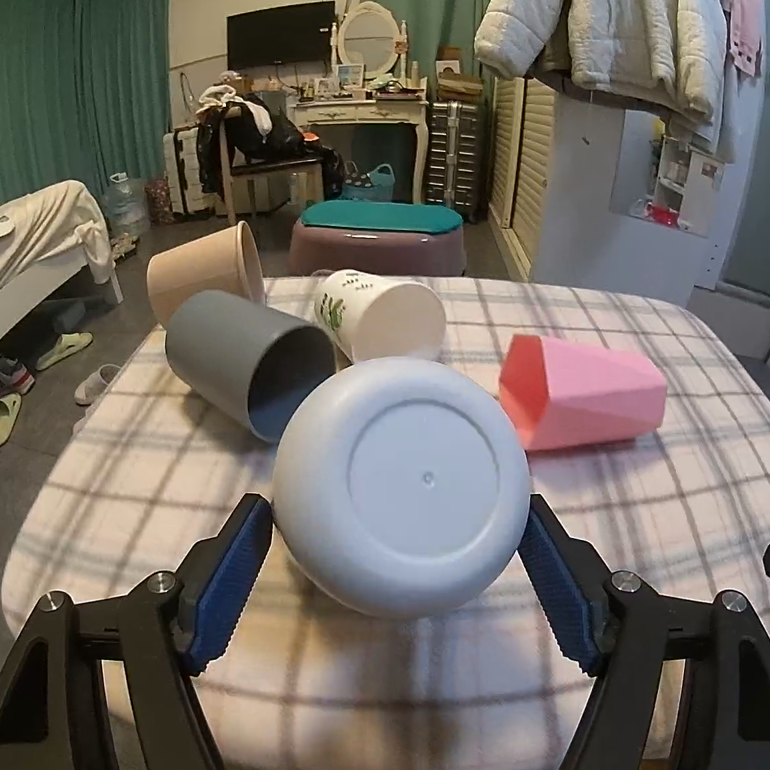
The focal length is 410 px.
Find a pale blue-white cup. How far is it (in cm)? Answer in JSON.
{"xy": [405, 487], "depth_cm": 9.3}
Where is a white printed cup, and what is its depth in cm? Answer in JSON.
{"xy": [385, 317], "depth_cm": 25.0}
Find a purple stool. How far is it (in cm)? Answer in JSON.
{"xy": [378, 237], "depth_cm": 66.5}
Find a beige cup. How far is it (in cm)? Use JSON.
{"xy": [205, 274], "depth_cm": 29.0}
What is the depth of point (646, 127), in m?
1.033
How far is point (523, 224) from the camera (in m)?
1.652
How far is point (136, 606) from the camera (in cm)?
6.1
